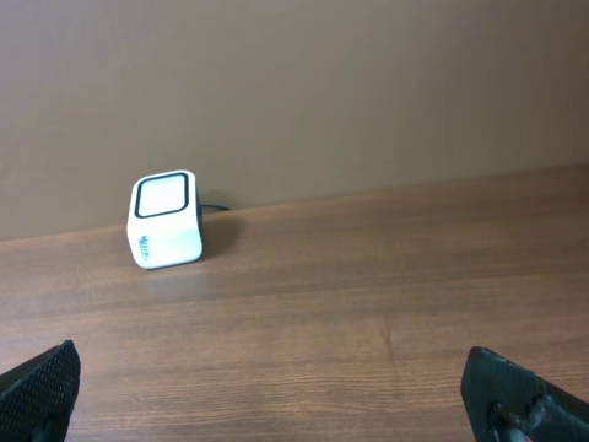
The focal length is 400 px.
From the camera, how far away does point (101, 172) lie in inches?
23.99

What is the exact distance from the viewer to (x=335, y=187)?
0.630 meters

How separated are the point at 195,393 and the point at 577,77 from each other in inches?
24.53

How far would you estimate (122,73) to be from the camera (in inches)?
21.33

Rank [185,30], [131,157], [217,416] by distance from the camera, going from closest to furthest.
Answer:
[217,416]
[185,30]
[131,157]

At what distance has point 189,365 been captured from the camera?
35.0 cm

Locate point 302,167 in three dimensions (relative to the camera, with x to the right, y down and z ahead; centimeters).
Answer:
(1.2, -8.2, 61.4)

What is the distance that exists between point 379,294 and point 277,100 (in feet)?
1.025

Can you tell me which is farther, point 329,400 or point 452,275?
point 452,275

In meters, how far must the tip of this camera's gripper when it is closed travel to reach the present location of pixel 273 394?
0.239

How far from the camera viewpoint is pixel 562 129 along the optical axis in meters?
0.595

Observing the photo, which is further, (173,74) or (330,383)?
(173,74)

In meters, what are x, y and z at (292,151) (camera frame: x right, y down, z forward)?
(-0.003, -0.104, 0.601)

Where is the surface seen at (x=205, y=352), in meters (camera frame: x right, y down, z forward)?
(-0.082, 0.121, 0.362)

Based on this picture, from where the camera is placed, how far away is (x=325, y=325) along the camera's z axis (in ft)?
1.228

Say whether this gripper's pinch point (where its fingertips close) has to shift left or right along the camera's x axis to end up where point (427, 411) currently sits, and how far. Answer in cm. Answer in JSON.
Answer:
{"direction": "right", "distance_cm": 9.8}

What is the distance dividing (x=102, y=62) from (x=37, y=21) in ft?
0.309

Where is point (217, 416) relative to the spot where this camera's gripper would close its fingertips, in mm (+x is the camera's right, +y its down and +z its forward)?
(-52, 114, 203)

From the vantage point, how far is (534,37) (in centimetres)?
53.5

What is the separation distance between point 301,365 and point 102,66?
47.8 cm

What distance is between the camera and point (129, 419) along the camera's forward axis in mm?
305

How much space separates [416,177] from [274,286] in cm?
31.3

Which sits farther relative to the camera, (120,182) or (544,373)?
(120,182)

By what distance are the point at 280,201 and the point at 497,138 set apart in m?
0.336

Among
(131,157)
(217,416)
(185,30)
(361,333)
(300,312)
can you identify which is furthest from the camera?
(131,157)

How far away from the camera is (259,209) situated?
0.629 meters

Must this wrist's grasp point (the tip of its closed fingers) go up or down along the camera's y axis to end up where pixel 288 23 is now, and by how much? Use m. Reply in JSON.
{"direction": "up", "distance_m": 0.293}
